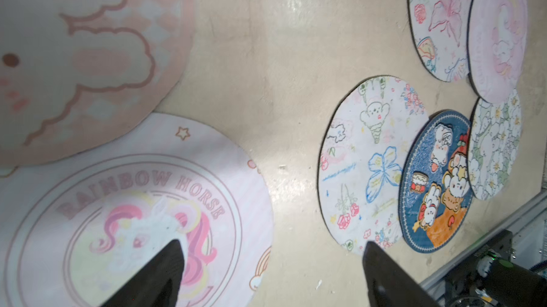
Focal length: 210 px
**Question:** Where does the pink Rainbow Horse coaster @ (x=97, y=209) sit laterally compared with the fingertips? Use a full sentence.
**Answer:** Seen from the wrist camera, the pink Rainbow Horse coaster @ (x=97, y=209) is offset from the fingertips by 0.109 meters to the left.

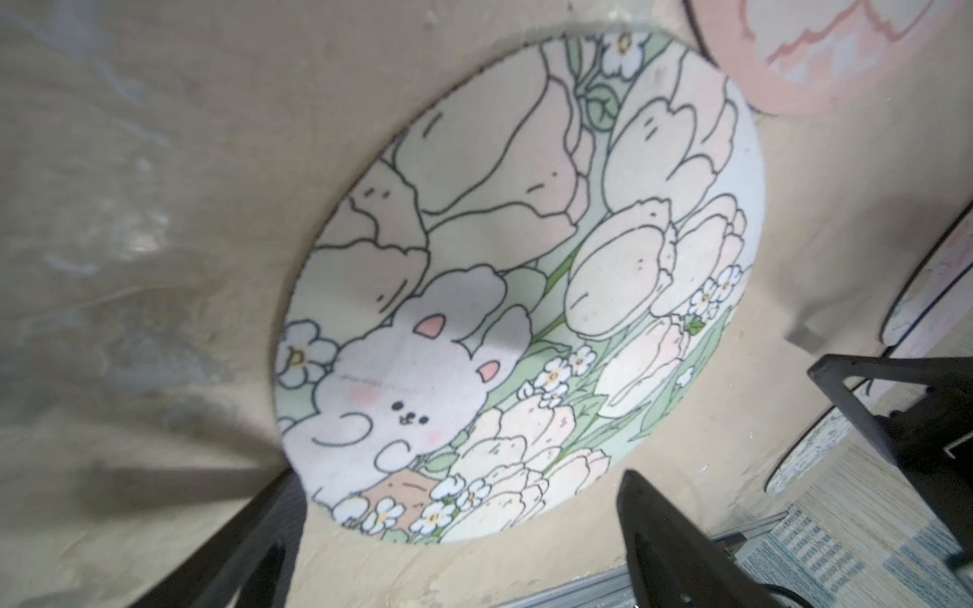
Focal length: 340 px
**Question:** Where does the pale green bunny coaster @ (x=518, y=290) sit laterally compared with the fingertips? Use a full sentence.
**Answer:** Seen from the wrist camera, the pale green bunny coaster @ (x=518, y=290) is offset from the fingertips by 0.012 meters to the right.

